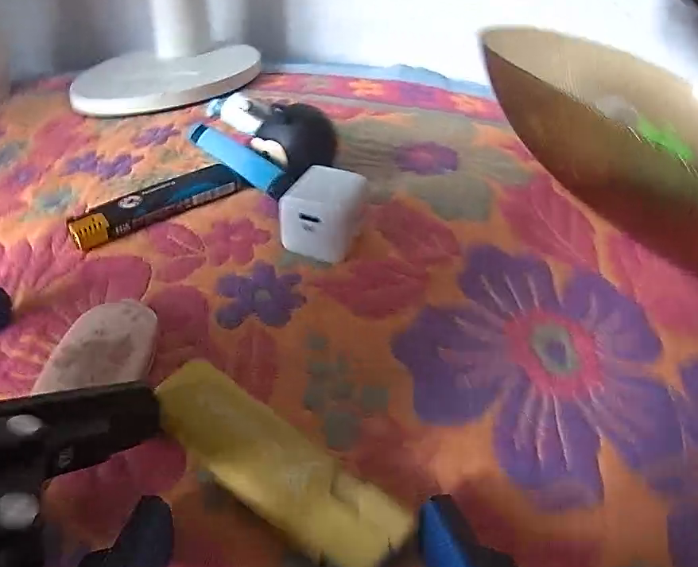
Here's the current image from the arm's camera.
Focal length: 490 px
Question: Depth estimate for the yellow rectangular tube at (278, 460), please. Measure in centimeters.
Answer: That's 11.1 cm.

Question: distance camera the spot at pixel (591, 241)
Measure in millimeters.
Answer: It's 223 mm away.

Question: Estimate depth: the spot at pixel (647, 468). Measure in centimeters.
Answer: About 12.9 cm from the camera.

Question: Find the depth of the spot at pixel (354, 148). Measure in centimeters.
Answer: It's 27.1 cm away.

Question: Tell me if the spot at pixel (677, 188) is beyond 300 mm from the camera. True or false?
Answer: False

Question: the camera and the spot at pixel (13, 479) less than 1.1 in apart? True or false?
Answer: False

